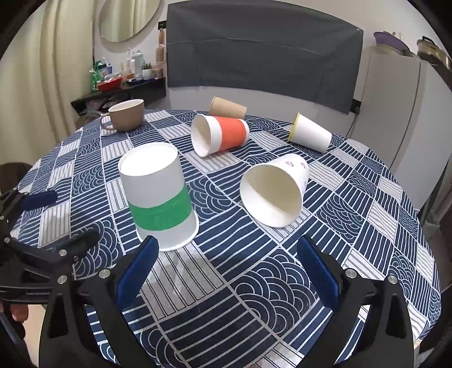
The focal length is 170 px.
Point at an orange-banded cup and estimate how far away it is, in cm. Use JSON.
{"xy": [214, 134], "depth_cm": 26.2}
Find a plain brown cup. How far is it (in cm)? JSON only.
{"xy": [126, 115], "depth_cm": 35.2}
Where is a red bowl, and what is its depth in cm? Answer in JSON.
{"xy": [110, 85], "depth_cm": 72.1}
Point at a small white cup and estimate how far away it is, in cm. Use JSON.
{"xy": [306, 133], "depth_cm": 33.2}
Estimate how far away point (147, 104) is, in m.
0.846
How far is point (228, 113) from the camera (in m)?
0.397
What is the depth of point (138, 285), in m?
0.075
